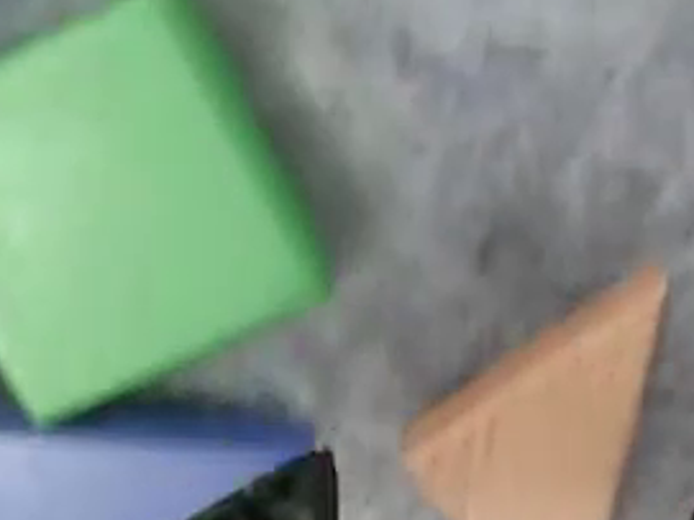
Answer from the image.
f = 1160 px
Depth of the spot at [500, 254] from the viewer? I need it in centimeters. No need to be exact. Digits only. 13
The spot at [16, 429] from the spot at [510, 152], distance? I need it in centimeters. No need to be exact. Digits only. 6
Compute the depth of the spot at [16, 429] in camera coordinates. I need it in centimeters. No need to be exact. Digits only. 13
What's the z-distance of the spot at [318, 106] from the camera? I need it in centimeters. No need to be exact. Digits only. 12
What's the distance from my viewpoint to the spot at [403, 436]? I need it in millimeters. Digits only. 134
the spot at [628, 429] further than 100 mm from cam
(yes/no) yes
